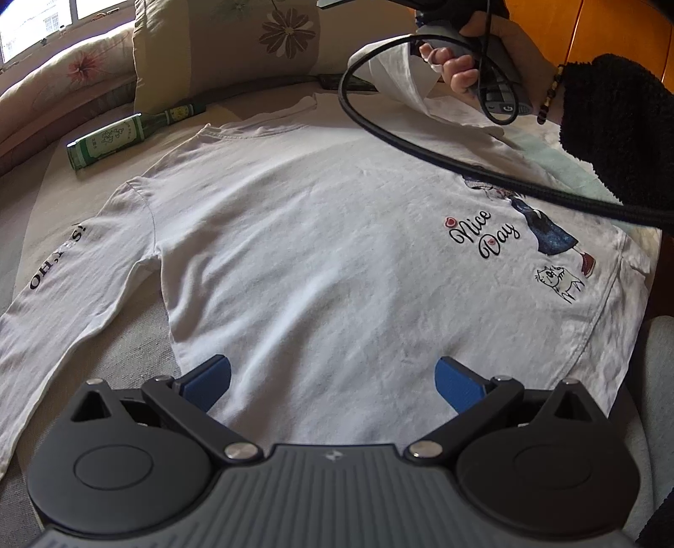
the spot at [183, 471] or the spot at [595, 241] in front ... the spot at [183, 471]
the spot at [402, 107] minus the spot at [471, 256] depth ... 19.6 cm
real distance the spot at [595, 241] to the spot at [270, 228] ... 35.7 cm
farther of the spot at [461, 268] and the spot at [315, 330] ... the spot at [461, 268]
range the spot at [183, 471] to the spot at [471, 256] ... 24.5 cm
